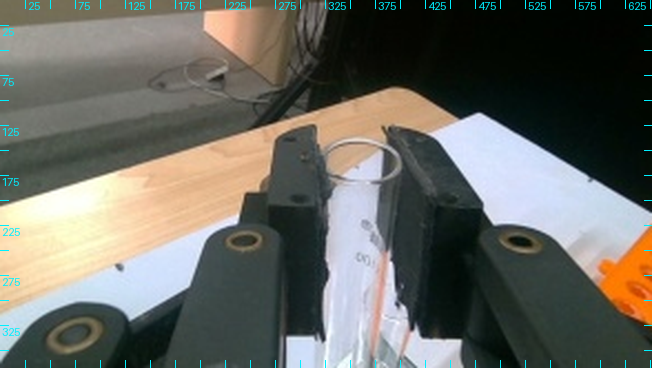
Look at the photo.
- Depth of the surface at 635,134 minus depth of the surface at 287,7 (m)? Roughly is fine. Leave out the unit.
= -0.7
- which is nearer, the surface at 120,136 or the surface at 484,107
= surface at 484,107
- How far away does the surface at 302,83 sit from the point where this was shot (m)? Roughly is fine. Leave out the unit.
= 1.5
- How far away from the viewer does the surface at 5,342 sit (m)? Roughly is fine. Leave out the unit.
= 0.2
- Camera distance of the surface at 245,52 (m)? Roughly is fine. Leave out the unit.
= 2.0
